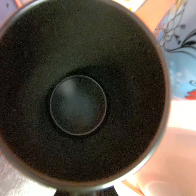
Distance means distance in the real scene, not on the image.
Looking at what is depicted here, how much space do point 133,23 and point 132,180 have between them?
0.501 feet

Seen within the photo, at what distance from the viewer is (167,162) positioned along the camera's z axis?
0.302 feet

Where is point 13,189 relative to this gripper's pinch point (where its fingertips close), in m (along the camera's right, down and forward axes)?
(-0.085, 0.049, 0.024)

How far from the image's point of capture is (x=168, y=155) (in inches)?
3.72

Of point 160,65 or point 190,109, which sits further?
point 190,109

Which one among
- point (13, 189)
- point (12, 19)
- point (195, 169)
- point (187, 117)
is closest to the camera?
point (12, 19)

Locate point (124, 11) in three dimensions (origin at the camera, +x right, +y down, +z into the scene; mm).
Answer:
(13, -40, 56)

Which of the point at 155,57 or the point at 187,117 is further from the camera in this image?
the point at 187,117

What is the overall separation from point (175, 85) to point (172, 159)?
0.051m

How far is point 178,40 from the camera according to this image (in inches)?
2.82

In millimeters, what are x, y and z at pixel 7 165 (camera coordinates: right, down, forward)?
(-107, 74, 119)

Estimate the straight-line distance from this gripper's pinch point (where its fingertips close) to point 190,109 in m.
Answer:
0.158

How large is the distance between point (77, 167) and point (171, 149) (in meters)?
0.079

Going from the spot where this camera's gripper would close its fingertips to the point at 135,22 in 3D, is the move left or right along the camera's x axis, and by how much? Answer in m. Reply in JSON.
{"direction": "right", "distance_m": 0.030}

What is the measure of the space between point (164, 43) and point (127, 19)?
0.128ft

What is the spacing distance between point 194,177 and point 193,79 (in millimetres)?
54

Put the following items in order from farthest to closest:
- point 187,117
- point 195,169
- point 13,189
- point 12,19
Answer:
point 187,117
point 13,189
point 195,169
point 12,19

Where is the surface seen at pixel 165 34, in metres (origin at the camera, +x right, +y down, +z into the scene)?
(0.045, -0.041, 0.081)

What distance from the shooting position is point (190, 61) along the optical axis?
70 mm

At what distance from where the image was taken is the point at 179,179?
0.257 feet

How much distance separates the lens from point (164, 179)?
0.291 ft

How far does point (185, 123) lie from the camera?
16.1 centimetres

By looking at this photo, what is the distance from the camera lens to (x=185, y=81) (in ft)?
0.264

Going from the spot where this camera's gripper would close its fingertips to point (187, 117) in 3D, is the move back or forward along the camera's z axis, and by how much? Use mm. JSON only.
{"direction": "forward", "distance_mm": 69}

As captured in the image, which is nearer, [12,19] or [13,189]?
[12,19]

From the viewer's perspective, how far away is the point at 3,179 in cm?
11.7

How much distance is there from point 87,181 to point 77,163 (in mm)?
20
